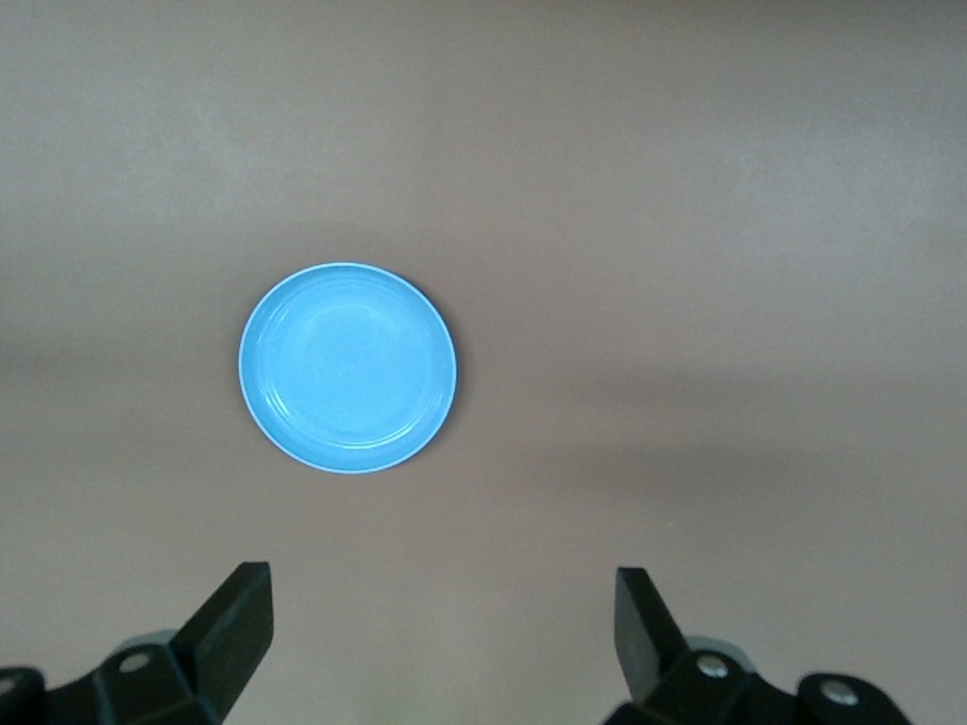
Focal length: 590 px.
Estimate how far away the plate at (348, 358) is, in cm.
53.8
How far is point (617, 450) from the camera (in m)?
0.588
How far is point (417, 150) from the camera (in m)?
0.520
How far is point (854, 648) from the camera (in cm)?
64.9
